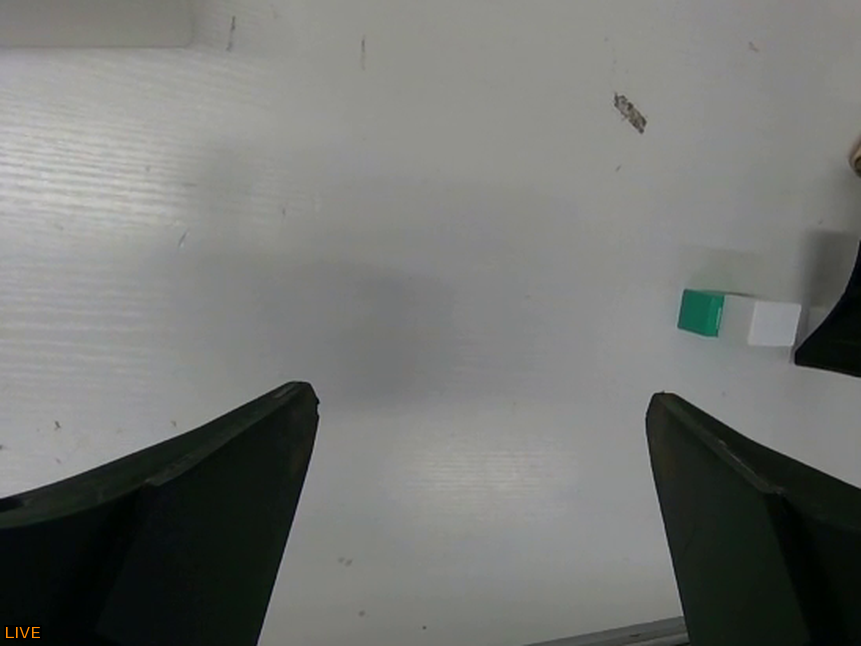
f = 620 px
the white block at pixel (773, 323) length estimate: 5.2 cm
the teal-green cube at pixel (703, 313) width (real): 3.0 cm
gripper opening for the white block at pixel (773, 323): 3.0 cm
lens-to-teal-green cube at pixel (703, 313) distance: 43.4 cm
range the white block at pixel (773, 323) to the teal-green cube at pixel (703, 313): 4.7 cm
